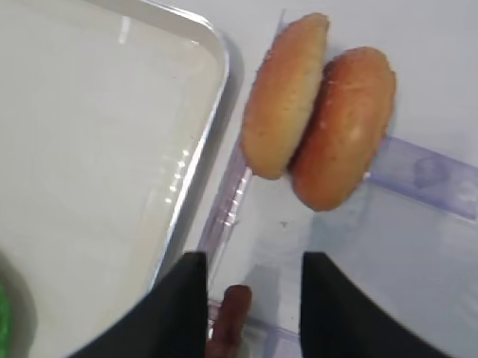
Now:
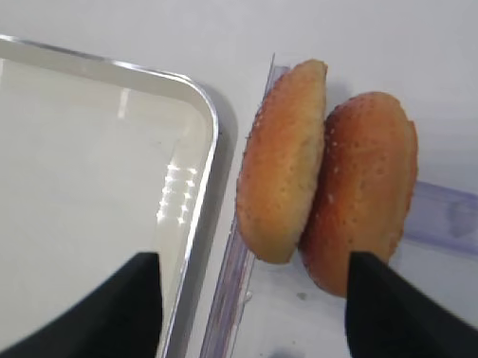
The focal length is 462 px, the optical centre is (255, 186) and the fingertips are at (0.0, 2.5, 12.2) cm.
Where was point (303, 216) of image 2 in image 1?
[299, 134]
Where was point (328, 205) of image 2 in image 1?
[319, 130]
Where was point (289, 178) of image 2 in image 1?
[291, 100]
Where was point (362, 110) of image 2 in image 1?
[355, 58]
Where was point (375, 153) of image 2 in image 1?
[361, 91]
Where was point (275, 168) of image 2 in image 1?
[280, 91]
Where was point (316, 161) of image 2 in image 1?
[314, 89]
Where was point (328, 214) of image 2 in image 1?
[318, 137]
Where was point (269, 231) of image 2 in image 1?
[269, 144]
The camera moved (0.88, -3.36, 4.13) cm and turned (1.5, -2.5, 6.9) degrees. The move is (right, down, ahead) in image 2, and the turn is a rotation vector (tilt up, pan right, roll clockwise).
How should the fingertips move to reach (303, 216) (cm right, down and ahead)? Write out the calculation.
Match in image 1: (299, 134)
Lens distortion: small
Without the rotation = (299, 134) rotated by (-1.5, 2.5, -6.9) degrees = (313, 140)
Shift in y = 140 − 216 = -76 px
Pixels from centre = 140 − 186 = -46 px
Depth = (focal length × move down − pixels from centre × move ahead) / shift = (462 × (-3.36) − (-46) × 4.13) / (-76) = (-1552.32 − (-189.98)) / (-76) = -1362.34 / (-76) = 17.9 cm
Right of the camera = (x − centre x) × depth / focal length = (303 − 255) × 17.9 / 462 = 1.9 cm
Down from the camera = (y − centre y) × depth / focal length = (216 − 186) × 17.9 / 462 = 1.2 cm
From the fingertips = (right, down, depth) − fingertips = (1.9, 1.2, 17.9) − (0.0, 2.5, 12.2) = (1.9, -1.3, 5.7) cm
Would closing now pinch that exact spot? no
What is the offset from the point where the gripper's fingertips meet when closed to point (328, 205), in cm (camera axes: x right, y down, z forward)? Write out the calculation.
Match in image 1: (319, 130)
Lens distortion: small
Without the rotation = (319, 130) rotated by (-1.5, 2.5, -6.9) degrees = (333, 133)
Shift in y = 133 − 205 = -72 px
Pixels from centre = 133 − 186 = -53 px
Depth = (focal length × move down − pixels from centre × move ahead) / shift = (462 × (-3.36) − (-53) × 4.13) / (-72) = (-1552.32 − (-218.89)) / (-72) = -1333.43 / (-72) = 18.5 cm
Right of the camera = (x − centre x) × depth / focal length = (328 − 255) × 18.5 / 462 = 2.9 cm
Down from the camera = (y − centre y) × depth / focal length = (205 − 186) × 18.5 / 462 = 0.8 cm
From the fingertips = (right, down, depth) − fingertips = (2.9, 0.8, 18.5) − (0.0, 2.5, 12.2) = (2.9, -1.7, 6.3) cm
Would closing now pinch that exact spot? no
